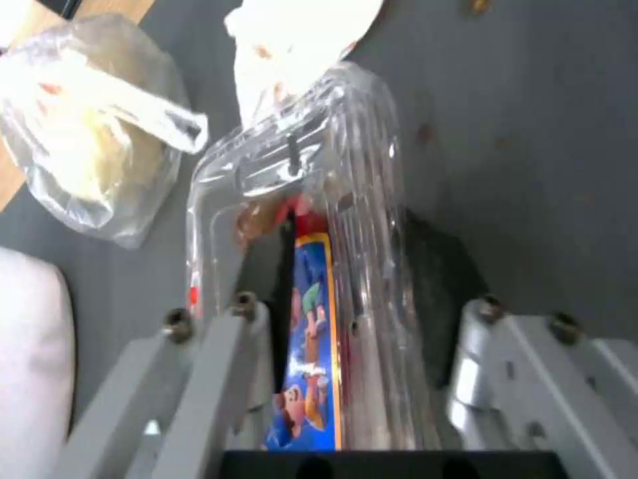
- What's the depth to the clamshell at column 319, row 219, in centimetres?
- 13.4 cm
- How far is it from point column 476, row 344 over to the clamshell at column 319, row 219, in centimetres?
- 7.2 cm
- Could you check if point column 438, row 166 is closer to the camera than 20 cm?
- yes
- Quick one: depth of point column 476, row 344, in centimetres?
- 7.9 cm
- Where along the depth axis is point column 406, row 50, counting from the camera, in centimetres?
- 14.7 cm
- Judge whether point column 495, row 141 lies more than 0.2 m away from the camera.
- no
